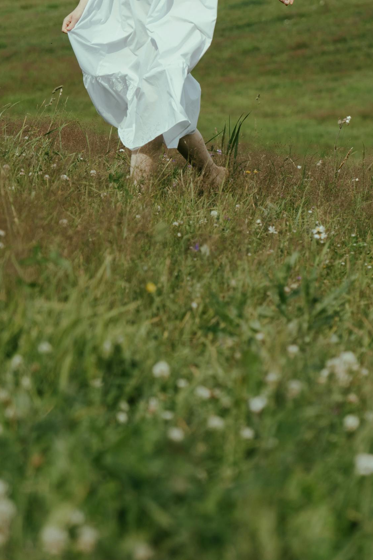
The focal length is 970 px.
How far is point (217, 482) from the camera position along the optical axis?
2345 millimetres

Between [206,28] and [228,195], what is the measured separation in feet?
3.87

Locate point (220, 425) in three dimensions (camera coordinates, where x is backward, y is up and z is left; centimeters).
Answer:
(-251, -38, -9)

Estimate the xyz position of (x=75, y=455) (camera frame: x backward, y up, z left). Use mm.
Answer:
(-2309, -415, 262)

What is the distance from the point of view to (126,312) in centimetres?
330

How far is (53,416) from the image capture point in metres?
2.45

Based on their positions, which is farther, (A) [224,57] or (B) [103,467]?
(A) [224,57]

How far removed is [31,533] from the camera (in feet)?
6.83

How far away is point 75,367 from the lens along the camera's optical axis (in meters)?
2.82

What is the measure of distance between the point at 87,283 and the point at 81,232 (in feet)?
1.76

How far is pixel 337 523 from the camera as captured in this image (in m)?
2.22

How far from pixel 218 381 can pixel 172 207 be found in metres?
1.98

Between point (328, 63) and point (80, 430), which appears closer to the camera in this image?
point (80, 430)

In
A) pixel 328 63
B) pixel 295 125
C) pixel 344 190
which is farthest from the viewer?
pixel 328 63

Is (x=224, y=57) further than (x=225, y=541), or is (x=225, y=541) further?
(x=224, y=57)

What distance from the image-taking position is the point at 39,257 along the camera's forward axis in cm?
346

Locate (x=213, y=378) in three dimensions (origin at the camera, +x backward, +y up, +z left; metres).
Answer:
(-2.94, -0.30, -0.08)

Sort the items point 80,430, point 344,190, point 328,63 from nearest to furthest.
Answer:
point 80,430, point 344,190, point 328,63

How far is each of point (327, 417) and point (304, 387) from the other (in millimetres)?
141

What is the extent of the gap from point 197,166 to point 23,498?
3.92 meters

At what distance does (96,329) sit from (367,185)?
3.61 m

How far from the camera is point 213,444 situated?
256cm

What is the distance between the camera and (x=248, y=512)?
80.3 inches
